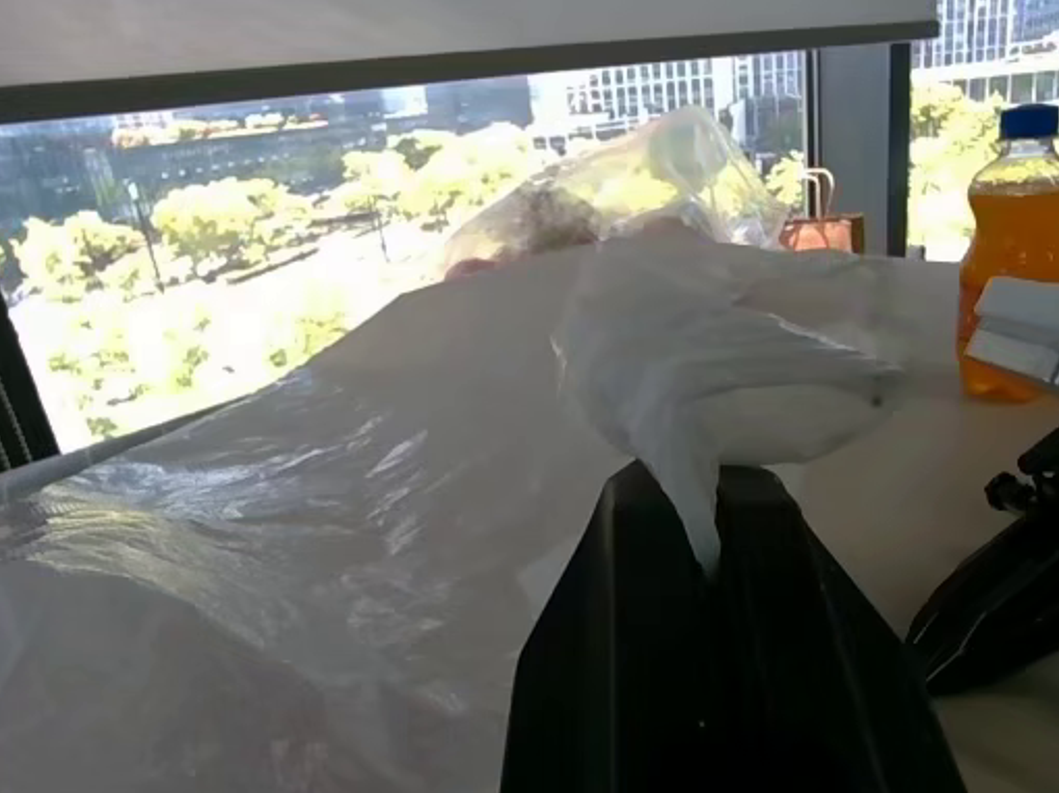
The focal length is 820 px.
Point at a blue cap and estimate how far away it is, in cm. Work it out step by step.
Pixel: (1035, 119)
Edge pixels: (999, 121), (1057, 121)
Size in pixels = 1057 - 999 = 58 px
Actual size ~ 2.8 cm
Distance from the camera = focal length * actual size / size in pixels = 820 * 2.8 / 58 = 39.6 cm
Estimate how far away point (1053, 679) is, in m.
0.235
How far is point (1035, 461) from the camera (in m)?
0.241
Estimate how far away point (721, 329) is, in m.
0.103
